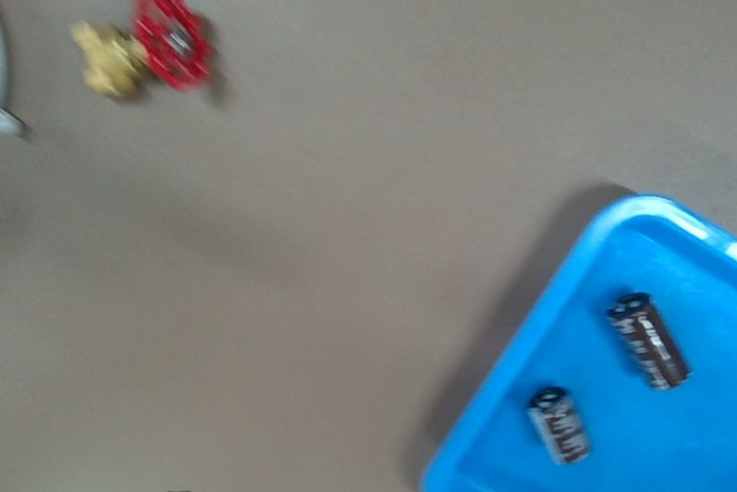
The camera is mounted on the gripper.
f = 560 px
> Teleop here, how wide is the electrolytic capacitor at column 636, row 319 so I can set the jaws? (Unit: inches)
1.0 in or so.
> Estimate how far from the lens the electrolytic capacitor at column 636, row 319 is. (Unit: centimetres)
The depth is 34.5 cm.
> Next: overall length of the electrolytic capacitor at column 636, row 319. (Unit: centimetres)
Roughly 6.6 cm at its longest.
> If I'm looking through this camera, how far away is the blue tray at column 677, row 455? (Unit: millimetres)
It's 404 mm away.
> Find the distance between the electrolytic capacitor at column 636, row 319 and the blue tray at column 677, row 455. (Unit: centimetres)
roughly 12.9 cm
